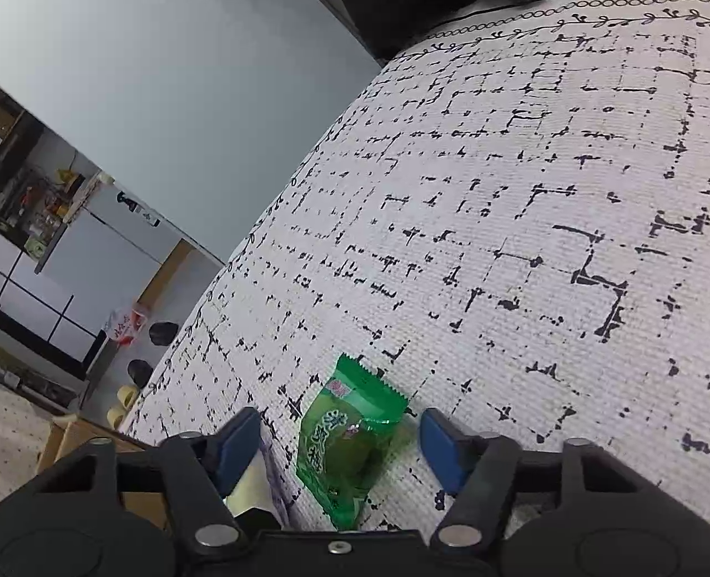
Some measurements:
farther from viewpoint the spot at pixel (216,388) vs the spot at pixel (23,325): The spot at pixel (23,325).
est. distance the spot at pixel (216,388) to the spot at pixel (23,325): 3.15 meters.
depth excess of the spot at pixel (25,248) over the spot at pixel (166,399): 1.76 meters.
nearer the camera, the spot at pixel (515,379) or the spot at pixel (106,321): The spot at pixel (515,379).
real distance the spot at pixel (64,213) to the spot at pixel (515,379): 2.82 meters.
depth to the spot at pixel (64,213): 2.15 meters.
